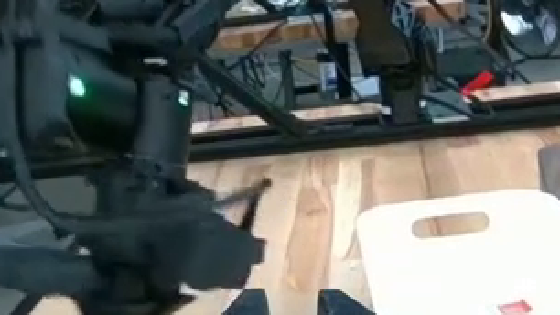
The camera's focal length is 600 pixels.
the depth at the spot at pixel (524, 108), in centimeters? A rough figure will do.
Approximately 78 cm.
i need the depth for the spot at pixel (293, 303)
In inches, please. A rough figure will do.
Its depth is about 19 in.
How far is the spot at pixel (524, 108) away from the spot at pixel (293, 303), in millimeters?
I'd say 460 mm.
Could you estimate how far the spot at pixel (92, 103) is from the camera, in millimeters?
311 mm, roughly.
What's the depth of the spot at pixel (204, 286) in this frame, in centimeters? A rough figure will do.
The spot at pixel (204, 286) sits about 34 cm away.
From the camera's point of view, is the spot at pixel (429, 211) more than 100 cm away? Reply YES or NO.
NO
